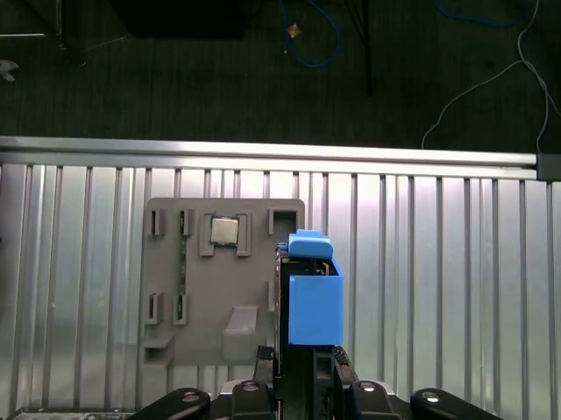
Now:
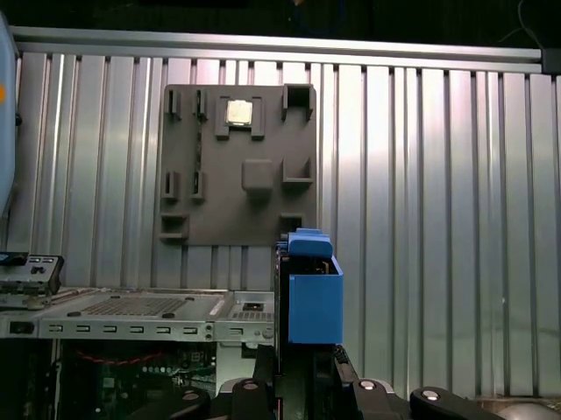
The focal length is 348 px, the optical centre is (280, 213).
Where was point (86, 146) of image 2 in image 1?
[68, 262]
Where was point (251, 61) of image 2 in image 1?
[236, 171]
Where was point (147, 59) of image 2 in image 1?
[130, 170]
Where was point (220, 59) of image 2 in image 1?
[205, 169]
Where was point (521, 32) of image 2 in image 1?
[521, 66]
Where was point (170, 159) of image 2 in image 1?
[154, 278]
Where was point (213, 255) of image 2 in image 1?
[199, 375]
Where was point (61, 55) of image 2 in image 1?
[42, 166]
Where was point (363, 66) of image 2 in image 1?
[353, 173]
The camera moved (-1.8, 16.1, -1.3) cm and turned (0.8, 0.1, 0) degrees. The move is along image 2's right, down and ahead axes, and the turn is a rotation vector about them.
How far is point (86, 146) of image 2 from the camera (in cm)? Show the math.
Same point in image 1: (68, 262)
Lens distortion: small
Corrected for the turn = (68, 262) rotated by (-0.8, -0.1, 0) degrees = (67, 267)
Disparity in y = 267 - 146 = 121 px
Pixels from centre = 267 - 213 = 54 px
Depth = (focal length * move down - pixels from centre * move ahead) / disparity = (348 * 16.1 - 54 * (-1.3)) / 121 = (5602.8 - (-70.2)) / 121 = 5673 / 121 = 46.9 cm
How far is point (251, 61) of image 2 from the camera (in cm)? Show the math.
Same point in image 1: (236, 171)
Lens distortion: small
Corrected for the turn = (236, 171) rotated by (-0.8, -0.1, 0) degrees = (235, 176)
Disparity in y = 176 - 61 = 115 px
Pixels from centre = 176 - 213 = -37 px
Depth = (focal length * move down - pixels from centre * move ahead) / disparity = (348 * 16.1 - (-37) * (-1.3)) / 115 = (5602.8 - 48.1) / 115 = 5554.7 / 115 = 48.3 cm
